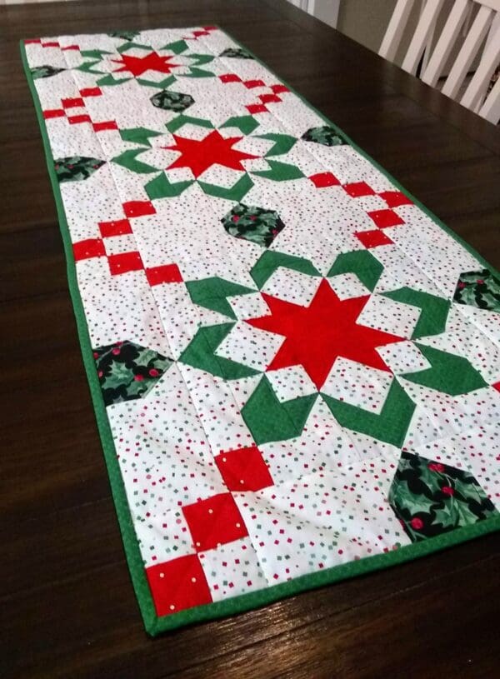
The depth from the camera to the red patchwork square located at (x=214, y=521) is 808 millimetres.
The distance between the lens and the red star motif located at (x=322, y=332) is 976 millimetres.
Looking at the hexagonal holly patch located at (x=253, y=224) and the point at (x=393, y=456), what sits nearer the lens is the point at (x=393, y=456).
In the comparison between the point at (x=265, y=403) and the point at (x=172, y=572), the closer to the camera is the point at (x=172, y=572).
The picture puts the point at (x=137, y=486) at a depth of 830 millimetres.
